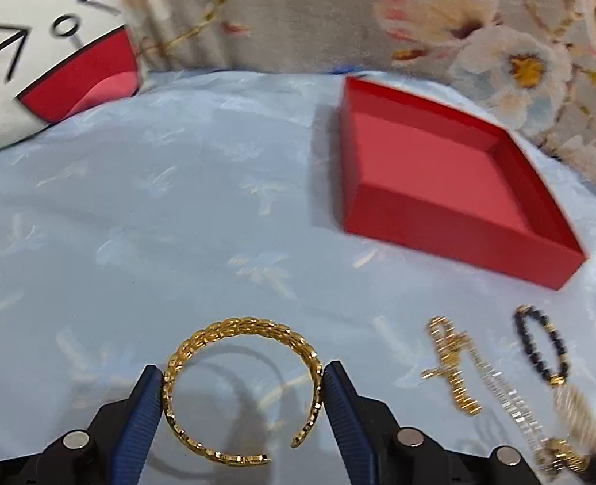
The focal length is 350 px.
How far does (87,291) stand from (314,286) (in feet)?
0.439

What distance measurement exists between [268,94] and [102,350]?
37.5cm

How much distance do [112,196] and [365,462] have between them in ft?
0.825

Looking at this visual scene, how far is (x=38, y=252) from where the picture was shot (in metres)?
0.183

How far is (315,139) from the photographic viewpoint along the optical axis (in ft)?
1.252

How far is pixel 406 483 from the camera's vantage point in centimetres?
6.2

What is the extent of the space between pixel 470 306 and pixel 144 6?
57.3cm

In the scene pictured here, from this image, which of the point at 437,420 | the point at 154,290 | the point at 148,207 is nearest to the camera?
the point at 437,420

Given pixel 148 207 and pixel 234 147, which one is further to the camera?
pixel 234 147

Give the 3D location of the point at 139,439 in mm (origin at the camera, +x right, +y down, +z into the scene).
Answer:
(-42, 54, 79)

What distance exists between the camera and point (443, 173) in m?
0.375

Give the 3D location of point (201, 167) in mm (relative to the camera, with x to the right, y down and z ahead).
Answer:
(-84, -68, 302)

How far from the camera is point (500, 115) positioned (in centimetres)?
50.2

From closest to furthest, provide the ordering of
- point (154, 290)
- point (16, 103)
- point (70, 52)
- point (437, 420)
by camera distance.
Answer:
1. point (437, 420)
2. point (154, 290)
3. point (16, 103)
4. point (70, 52)

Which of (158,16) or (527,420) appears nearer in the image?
(527,420)

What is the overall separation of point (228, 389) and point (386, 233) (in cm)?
16.6

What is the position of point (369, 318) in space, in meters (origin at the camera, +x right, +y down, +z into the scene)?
(0.043, 0.044, 0.204)

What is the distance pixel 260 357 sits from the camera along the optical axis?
0.546 feet

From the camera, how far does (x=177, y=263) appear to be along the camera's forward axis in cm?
20.4

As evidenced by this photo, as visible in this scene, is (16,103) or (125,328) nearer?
(125,328)

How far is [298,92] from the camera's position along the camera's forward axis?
1.483 ft

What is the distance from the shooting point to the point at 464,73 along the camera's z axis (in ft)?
1.535

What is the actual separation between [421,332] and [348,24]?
0.438 m
